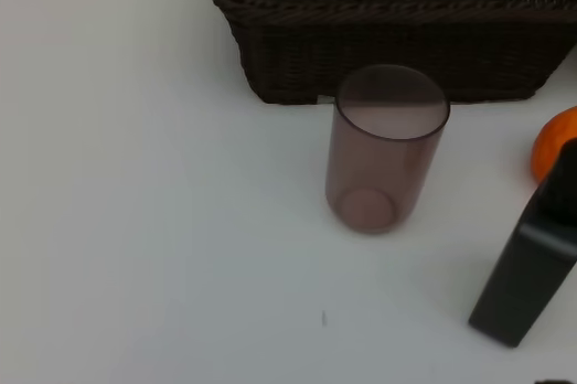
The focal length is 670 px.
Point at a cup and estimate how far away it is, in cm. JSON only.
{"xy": [392, 112], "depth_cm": 40.7}
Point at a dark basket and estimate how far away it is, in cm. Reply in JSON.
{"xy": [490, 35], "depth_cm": 46.4}
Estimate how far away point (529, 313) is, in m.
0.379
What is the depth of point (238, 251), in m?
0.446
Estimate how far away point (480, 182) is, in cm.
49.6
